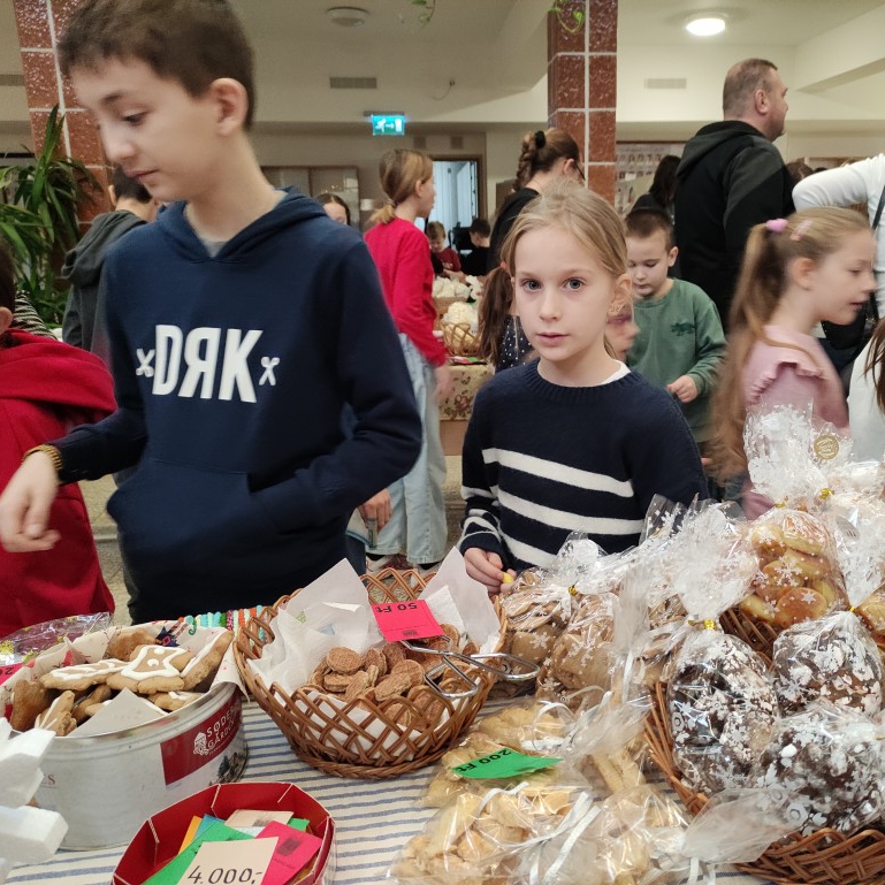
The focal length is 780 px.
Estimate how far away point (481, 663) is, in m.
0.933
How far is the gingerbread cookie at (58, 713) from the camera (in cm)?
82.0
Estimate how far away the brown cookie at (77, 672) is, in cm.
87.9
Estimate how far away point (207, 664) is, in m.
0.935
